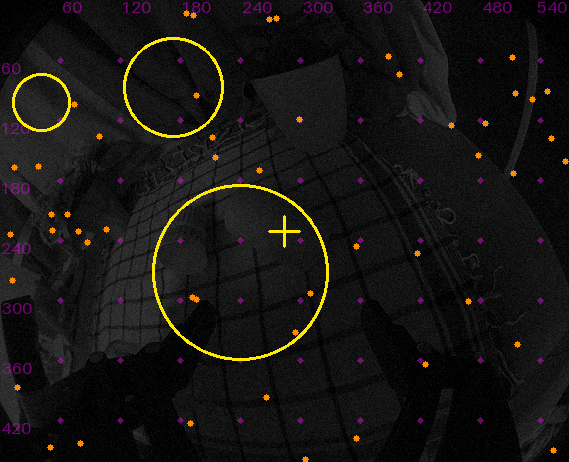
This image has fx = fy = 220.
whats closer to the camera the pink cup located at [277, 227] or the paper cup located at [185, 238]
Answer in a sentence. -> For the pink cup located at [277, 227] versus the paper cup located at [185, 238], closer to the camera is the pink cup.
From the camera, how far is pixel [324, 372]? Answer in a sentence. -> The distance between the camera and pixel [324, 372] comes out to 180 millimeters.
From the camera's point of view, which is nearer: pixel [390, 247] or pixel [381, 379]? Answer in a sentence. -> In this photo, of pixel [390, 247] and pixel [381, 379], the one closer to the camera is pixel [381, 379].
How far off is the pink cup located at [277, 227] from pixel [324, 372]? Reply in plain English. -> Straight-line distance, pixel [324, 372] to the pink cup located at [277, 227]: 148 millimeters.
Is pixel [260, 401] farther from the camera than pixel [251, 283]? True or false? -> False
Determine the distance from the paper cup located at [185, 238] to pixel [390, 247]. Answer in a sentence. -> The real-world distance between the paper cup located at [185, 238] and pixel [390, 247] is approximately 243 millimeters.
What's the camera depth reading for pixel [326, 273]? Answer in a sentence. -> The scene depth at pixel [326, 273] is 231 millimeters.
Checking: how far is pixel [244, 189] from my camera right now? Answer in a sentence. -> The camera is separated from pixel [244, 189] by 239 millimeters.
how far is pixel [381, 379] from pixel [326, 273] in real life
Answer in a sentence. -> The vector from pixel [326, 273] to pixel [381, 379] has a length of 125 millimeters.
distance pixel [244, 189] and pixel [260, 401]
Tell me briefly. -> Straight-line distance, pixel [244, 189] to pixel [260, 401]: 232 millimeters.
